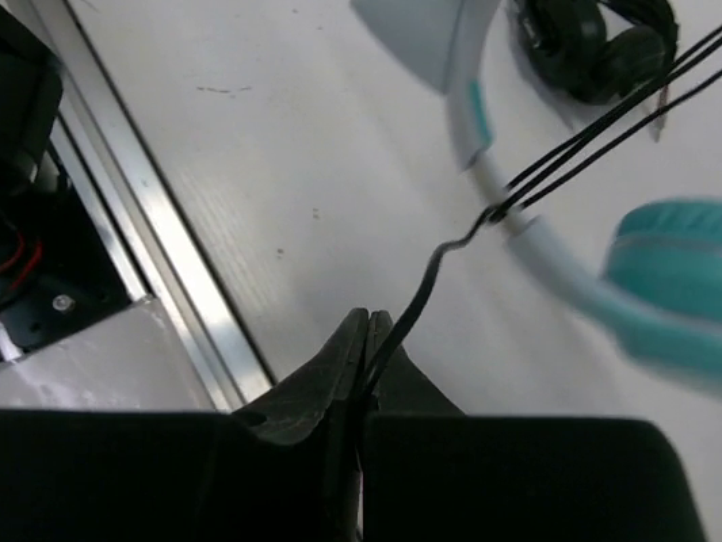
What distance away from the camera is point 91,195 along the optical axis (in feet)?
1.222

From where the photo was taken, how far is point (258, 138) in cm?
41.2

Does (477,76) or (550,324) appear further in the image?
(550,324)

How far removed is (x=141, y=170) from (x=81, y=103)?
7.0 cm

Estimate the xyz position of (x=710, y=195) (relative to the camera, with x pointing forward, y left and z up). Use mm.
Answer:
(498, -343, 74)

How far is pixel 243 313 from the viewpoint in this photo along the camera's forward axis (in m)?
0.371

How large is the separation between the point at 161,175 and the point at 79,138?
2.48 inches

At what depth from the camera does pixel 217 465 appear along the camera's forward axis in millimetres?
33

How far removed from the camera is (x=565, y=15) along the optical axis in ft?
1.445

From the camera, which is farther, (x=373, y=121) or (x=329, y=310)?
(x=373, y=121)

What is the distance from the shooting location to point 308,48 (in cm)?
44.6

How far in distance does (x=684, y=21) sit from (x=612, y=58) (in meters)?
0.225

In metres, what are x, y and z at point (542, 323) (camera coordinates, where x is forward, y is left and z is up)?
(0.417, -0.144, -0.041)

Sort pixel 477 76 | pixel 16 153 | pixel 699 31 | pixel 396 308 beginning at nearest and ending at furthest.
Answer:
pixel 477 76 → pixel 16 153 → pixel 396 308 → pixel 699 31

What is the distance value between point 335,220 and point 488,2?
0.244m

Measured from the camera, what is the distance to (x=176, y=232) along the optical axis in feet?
1.245

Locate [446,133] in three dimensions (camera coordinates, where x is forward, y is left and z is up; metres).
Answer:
(0.450, -0.073, 0.118)

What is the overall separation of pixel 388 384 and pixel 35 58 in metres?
0.268

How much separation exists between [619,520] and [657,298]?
0.153 metres

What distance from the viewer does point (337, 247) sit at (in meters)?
0.399

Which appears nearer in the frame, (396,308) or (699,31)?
(396,308)

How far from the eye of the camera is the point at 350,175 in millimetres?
419

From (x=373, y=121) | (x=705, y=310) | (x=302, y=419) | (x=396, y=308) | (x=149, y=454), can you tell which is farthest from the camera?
(x=373, y=121)
